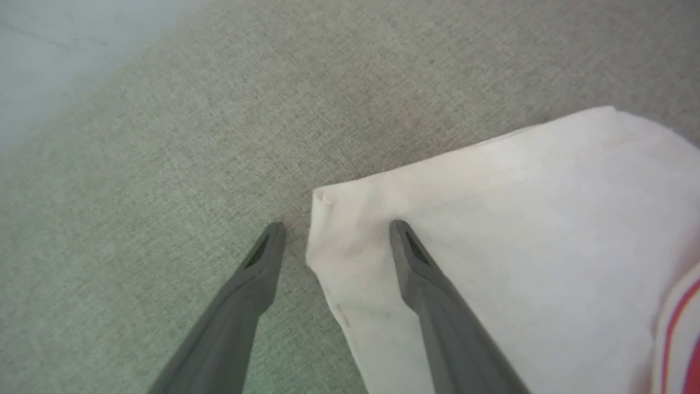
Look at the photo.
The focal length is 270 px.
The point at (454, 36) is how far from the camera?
Around 12.5 centimeters.

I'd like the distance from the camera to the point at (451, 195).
Around 10.6 centimeters.

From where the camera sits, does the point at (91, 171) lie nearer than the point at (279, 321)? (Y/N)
N.

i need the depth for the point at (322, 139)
Around 11.9 centimeters.

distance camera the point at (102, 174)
Around 13.0 centimeters.

